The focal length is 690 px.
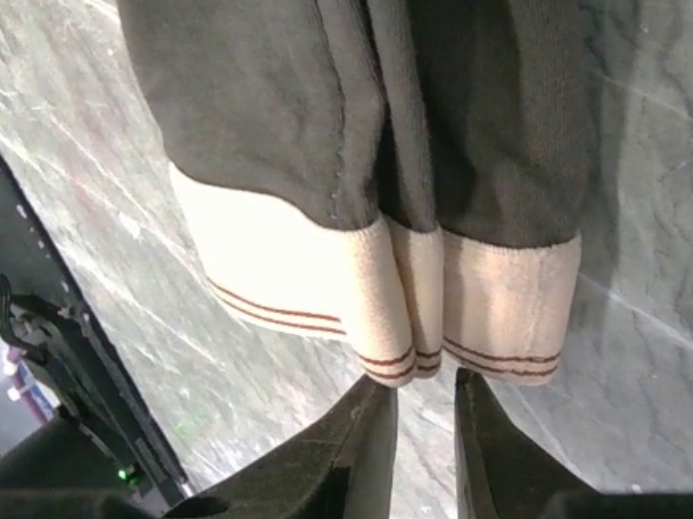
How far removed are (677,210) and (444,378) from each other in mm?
85

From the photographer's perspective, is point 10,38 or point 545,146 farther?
point 10,38

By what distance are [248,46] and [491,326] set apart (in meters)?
0.063

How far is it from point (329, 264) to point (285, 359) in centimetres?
11.4

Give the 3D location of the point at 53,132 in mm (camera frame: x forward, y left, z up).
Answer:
(246, 95, 42)

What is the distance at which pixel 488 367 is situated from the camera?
0.131m

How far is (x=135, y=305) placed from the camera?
0.939 ft

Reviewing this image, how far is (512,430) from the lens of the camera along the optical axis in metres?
0.100

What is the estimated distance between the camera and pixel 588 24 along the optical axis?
3.98 inches

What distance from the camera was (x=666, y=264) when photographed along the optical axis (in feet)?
0.373

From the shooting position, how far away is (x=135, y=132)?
0.210 metres

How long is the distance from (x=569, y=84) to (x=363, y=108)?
3.1 centimetres

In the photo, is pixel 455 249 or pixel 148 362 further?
pixel 148 362

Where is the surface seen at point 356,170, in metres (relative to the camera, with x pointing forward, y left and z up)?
(0.111, -0.002, 0.014)

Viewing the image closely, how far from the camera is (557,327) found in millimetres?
123

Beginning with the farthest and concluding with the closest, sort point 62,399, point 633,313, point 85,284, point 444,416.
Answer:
point 62,399
point 85,284
point 444,416
point 633,313

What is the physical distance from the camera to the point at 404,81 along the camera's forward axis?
0.341ft

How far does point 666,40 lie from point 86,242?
9.37 inches

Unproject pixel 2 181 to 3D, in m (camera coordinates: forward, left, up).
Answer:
(0.303, 0.137, 0.031)

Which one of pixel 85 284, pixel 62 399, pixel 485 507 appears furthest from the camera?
pixel 62 399

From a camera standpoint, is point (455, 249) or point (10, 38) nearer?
point (455, 249)

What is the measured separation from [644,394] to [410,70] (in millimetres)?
81

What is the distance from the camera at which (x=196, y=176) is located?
0.140 m
